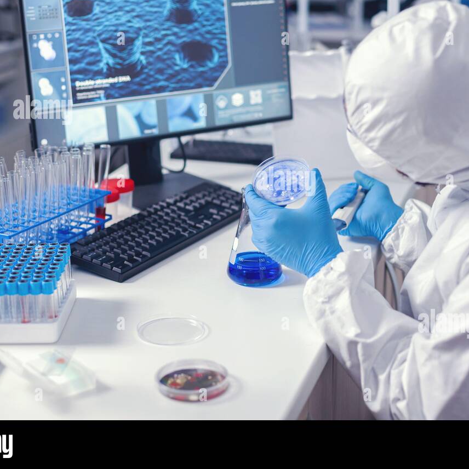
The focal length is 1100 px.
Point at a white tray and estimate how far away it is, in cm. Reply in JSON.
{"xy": [15, 330], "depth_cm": 160.3}
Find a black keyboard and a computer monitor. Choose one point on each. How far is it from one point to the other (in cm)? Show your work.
Black keyboard: at (156, 232), depth ≈ 193.5 cm
Computer monitor: at (153, 53), depth ≈ 211.7 cm
Gap in the image plane ≈ 34.0 cm
Depth gap = 211.7 − 193.5 = 18.2 cm
Total distance = √(gap in the image plane² + depth gap²) = √(34.0² + 18.2²) = 38.6 cm
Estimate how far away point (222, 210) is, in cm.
208.4
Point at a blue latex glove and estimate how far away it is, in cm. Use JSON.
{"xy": [295, 230], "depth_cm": 178.1}
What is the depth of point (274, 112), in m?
2.308
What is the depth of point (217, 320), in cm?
168.7
